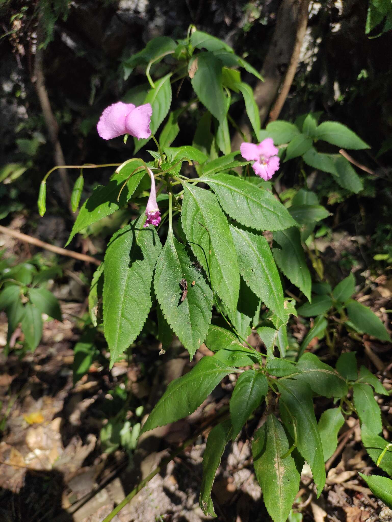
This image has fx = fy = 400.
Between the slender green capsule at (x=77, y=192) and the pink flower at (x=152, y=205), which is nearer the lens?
The pink flower
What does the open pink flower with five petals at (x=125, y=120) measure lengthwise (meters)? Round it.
0.03 meters
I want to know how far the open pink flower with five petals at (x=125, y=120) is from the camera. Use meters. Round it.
0.22 meters
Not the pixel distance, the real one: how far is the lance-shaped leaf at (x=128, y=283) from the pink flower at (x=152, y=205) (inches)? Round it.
2 inches
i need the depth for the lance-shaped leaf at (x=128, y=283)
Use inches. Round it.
9 inches
